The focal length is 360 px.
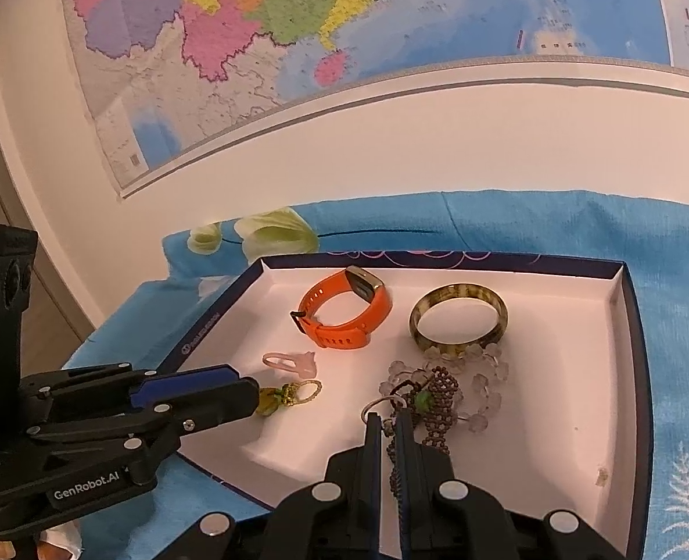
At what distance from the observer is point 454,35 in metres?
0.217

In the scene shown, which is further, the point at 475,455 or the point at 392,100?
the point at 392,100

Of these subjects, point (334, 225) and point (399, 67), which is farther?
point (334, 225)

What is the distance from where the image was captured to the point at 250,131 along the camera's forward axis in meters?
0.362

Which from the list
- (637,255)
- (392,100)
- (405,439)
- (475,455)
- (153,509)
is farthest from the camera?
(392,100)

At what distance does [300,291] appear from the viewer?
306 mm

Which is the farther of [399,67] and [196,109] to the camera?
[196,109]

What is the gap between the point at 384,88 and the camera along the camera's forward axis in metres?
0.271

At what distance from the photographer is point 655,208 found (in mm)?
193

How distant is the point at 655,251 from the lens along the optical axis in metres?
0.195

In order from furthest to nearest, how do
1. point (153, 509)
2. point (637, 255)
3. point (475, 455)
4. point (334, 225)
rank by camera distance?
point (334, 225)
point (637, 255)
point (153, 509)
point (475, 455)

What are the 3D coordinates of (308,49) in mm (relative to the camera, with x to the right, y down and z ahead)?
(-39, -213, 277)

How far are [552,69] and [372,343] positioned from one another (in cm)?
24.0

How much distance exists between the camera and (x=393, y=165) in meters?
0.312

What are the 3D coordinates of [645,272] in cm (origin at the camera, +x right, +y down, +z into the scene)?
(22.6, -1.6, 20.0)

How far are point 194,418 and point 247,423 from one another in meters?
0.077

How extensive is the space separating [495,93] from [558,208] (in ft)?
0.334

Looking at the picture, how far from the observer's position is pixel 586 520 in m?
0.094

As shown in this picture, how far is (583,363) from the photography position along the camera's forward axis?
0.157 m

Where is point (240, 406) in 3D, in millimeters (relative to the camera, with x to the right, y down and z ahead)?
(-50, 58, 156)

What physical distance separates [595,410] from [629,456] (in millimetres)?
36

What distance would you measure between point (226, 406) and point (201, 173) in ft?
1.233

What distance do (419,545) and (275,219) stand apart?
14.62 inches
